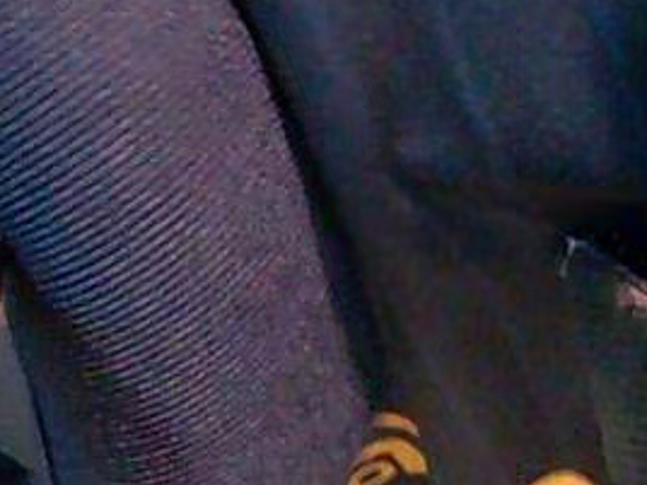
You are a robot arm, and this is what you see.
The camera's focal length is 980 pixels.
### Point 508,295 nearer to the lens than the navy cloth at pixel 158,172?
No.

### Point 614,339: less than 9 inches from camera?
Yes.

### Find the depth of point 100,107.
It's roughly 3.6 inches from the lens.

